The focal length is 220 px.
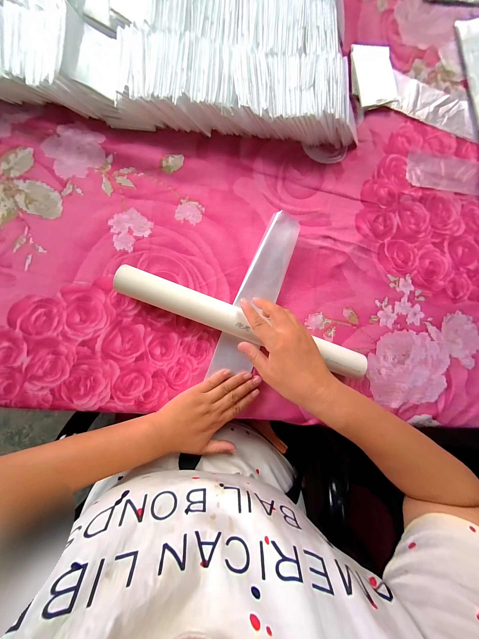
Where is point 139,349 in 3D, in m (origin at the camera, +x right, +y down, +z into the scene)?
(-0.144, 0.043, 0.311)

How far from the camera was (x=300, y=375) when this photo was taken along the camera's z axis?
0.234 m

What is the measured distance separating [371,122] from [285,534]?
22.26 inches

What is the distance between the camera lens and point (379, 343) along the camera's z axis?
0.344m

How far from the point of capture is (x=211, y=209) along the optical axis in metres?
0.326

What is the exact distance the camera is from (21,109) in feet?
0.978

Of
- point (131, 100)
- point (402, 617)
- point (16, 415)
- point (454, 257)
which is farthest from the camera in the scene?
point (16, 415)

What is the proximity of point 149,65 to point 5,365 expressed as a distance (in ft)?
1.438

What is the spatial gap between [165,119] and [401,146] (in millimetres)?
378

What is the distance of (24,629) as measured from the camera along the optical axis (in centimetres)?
12.9

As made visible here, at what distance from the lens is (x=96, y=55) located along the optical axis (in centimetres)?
27.6

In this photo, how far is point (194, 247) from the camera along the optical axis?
0.323 metres

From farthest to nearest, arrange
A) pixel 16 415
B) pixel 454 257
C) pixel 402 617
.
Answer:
pixel 16 415 > pixel 454 257 > pixel 402 617

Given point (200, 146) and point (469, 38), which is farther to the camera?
point (469, 38)

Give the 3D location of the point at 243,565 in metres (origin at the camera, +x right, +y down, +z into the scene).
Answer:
(0.003, 0.200, 0.175)

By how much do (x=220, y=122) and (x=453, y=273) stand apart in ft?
1.424

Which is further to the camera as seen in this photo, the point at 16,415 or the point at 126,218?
the point at 16,415

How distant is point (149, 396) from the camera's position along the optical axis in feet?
1.026

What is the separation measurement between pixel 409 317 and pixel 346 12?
1.658 ft

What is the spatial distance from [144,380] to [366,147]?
503 mm

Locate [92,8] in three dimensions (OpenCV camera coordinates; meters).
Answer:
(-0.186, -0.394, 0.272)

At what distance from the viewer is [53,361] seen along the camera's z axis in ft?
0.979
